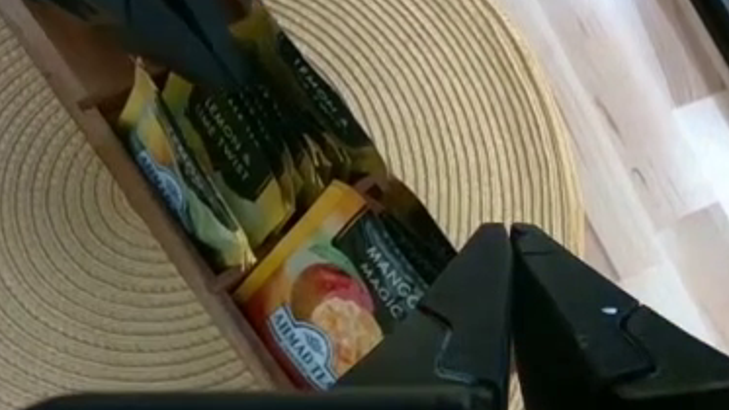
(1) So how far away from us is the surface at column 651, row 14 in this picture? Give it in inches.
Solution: 13.2 in
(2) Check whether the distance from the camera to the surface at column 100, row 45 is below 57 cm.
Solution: Yes
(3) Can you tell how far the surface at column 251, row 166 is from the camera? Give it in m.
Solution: 0.208 m
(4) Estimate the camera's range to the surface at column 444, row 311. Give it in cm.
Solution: 7.4 cm
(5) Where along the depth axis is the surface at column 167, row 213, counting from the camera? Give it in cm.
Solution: 22.3 cm
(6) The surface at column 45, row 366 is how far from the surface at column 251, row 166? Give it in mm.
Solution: 113 mm
